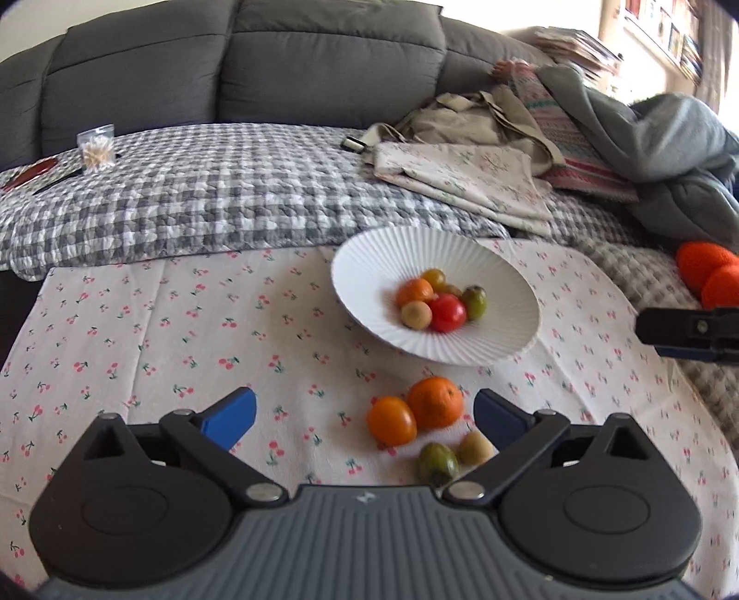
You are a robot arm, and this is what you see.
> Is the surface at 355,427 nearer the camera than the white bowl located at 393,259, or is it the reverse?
The surface at 355,427 is in front.
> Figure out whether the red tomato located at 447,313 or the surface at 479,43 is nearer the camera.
Closer: the red tomato located at 447,313
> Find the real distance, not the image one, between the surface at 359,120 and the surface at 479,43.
It comes to 0.508 m.
